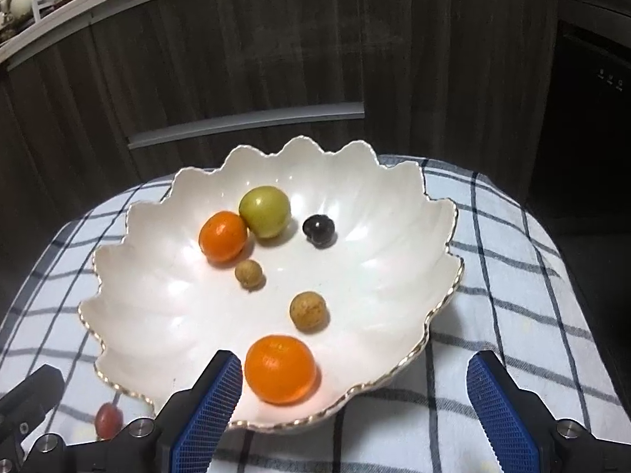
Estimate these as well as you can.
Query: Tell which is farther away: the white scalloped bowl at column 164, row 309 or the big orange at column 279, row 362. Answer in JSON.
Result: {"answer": "white scalloped bowl"}
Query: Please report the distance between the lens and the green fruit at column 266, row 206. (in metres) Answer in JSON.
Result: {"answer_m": 0.303}
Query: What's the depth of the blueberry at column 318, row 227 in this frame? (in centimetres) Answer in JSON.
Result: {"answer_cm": 30.7}
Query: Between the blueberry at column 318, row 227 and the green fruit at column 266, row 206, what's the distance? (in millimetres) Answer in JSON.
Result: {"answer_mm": 49}
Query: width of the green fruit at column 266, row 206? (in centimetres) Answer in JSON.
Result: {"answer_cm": 4.3}
